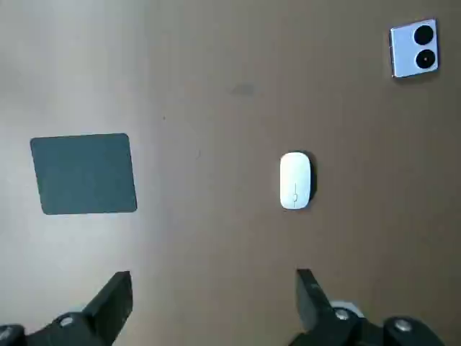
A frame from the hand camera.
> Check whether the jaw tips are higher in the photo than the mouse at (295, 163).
No.
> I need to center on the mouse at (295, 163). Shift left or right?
Right.
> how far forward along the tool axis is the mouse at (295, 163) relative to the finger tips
Roughly 385mm.
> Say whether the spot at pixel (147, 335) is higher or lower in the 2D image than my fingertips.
Lower.
